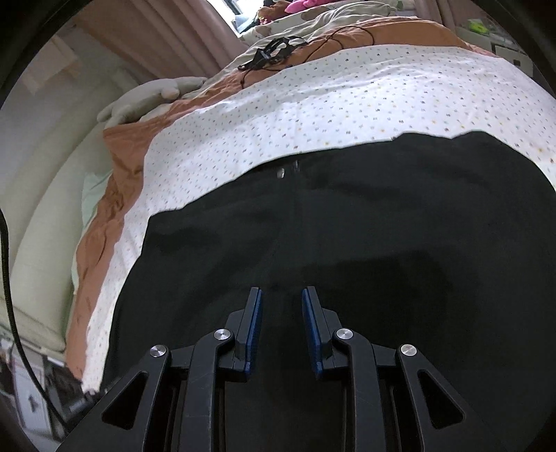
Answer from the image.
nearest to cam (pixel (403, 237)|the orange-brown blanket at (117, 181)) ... Pixel (403, 237)
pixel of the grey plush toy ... (149, 97)
